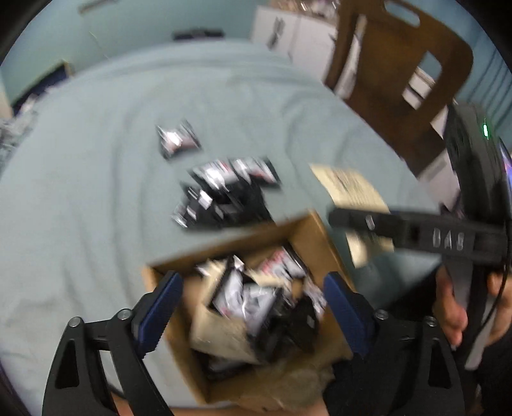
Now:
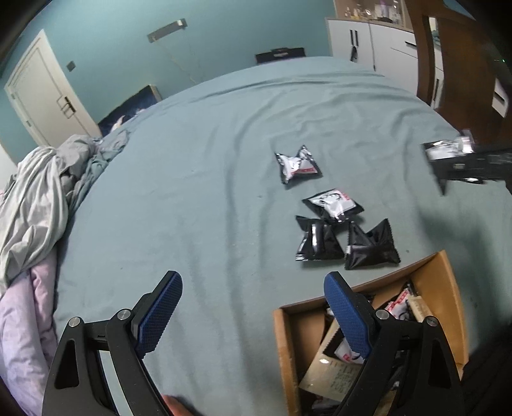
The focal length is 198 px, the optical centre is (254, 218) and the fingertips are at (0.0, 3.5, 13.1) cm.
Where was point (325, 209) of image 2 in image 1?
[206, 180]
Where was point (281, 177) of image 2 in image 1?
[163, 151]
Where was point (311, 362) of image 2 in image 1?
[193, 319]
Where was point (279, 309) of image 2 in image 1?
[147, 267]
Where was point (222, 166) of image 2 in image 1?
[110, 144]
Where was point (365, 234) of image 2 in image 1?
[237, 199]
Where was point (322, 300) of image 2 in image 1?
[190, 258]
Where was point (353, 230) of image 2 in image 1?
[225, 195]
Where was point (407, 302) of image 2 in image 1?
[281, 257]
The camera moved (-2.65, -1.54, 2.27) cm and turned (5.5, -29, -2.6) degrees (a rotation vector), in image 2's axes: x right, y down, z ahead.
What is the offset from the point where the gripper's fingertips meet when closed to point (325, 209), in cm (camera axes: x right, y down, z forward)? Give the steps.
In image 1: (206, 180)
Lens distortion: too large to triangulate
Depth by eye ≈ 23.5 cm
Right of the camera ≈ 8.9 cm
Down from the camera ≈ -1.1 cm
From the fingertips = (right, down, depth) - fingertips = (8.9, -1.1, 23.5) - (0.0, 3.5, 13.1) = (8.9, -4.6, 10.4) cm
Would the fingertips close on that exact spot? no
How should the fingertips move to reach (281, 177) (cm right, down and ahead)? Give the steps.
In image 1: (163, 151)
Lens distortion: too large to triangulate
Depth by eye ≈ 28.3 cm
Right of the camera ≈ 4.0 cm
Down from the camera ≈ -6.0 cm
From the fingertips = (right, down, depth) - fingertips = (4.0, -6.0, 28.3) - (0.0, 3.5, 13.1) = (4.0, -9.5, 15.2) cm
Would the fingertips close on that exact spot? no
